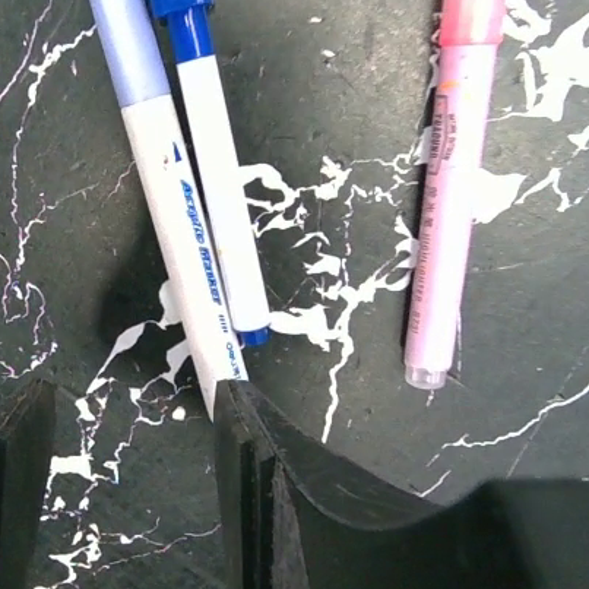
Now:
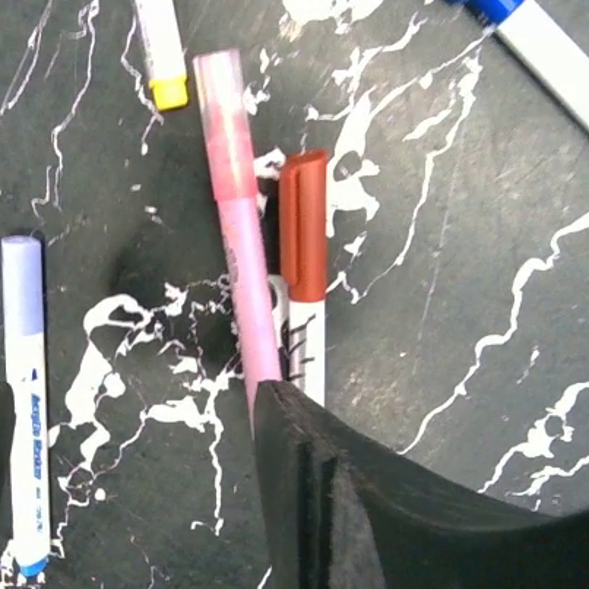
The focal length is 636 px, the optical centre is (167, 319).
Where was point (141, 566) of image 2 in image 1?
[210, 502]
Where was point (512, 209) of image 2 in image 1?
out of view
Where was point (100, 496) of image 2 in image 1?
[178, 415]
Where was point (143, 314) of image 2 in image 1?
[286, 194]
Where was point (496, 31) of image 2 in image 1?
out of view
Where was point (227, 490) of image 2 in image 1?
[339, 424]
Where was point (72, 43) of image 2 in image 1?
out of view
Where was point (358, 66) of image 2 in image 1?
out of view
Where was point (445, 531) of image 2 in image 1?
on the gripper
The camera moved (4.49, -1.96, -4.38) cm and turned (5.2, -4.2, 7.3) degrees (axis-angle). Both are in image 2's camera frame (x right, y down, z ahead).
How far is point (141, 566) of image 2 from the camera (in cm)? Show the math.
Same point in image 1: (210, 502)
Lens distortion: small
With the camera's turn undone = (210, 502) rotated by (-5.2, 4.2, -7.3) degrees = (287, 558)
Disparity in x = 287 − 141 = 146 px
Pixels from centre = 287 − 167 = 120 px
Depth = (focal length × move right − pixels from centre × move ahead) / disparity = (636 × 4.49 − 120 × (-4.38)) / 146 = (2855.64 − (-525.6)) / 146 = 3381.24 / 146 = 23.2 cm
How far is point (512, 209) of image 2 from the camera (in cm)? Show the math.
Same point in image 1: out of view, so can't triangulate
Depth ≈ 17.1 cm
